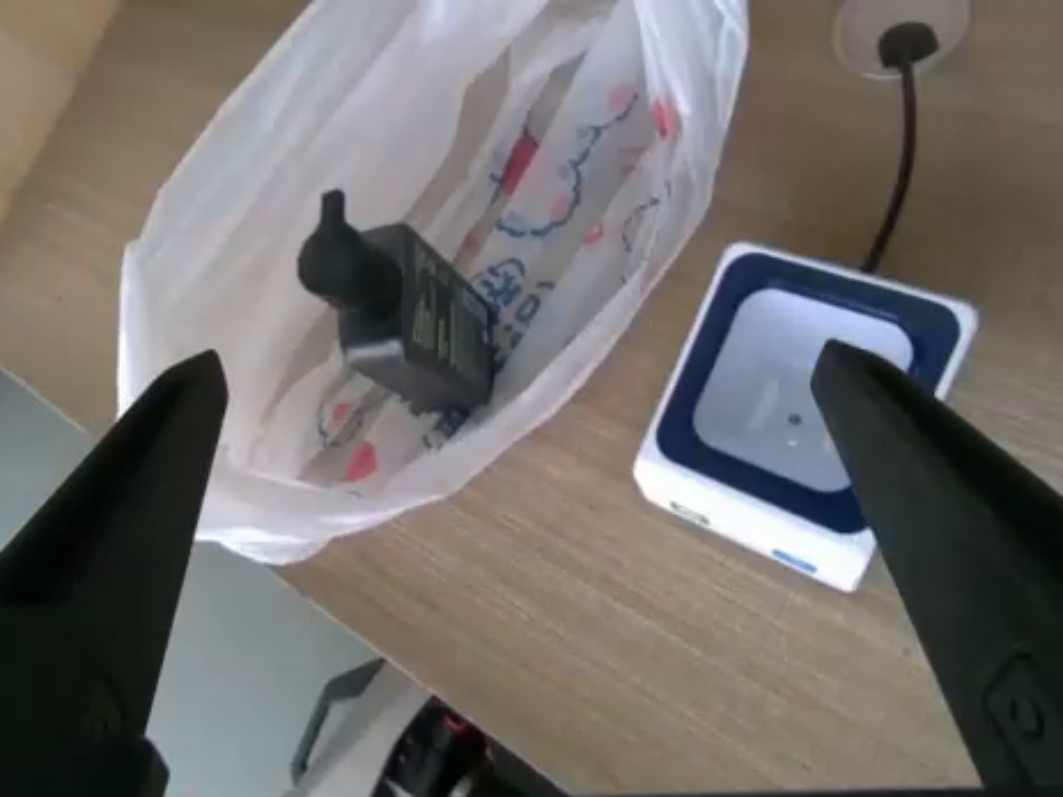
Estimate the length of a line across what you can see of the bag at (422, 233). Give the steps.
Real size ≈ 20.5 cm
Edges: (236, 92), (596, 365)
Size in the image = √((596 − 236)² + (365 − 92)²) = 452 px
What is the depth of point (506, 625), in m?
0.364
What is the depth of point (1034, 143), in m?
0.331
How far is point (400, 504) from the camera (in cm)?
32.6
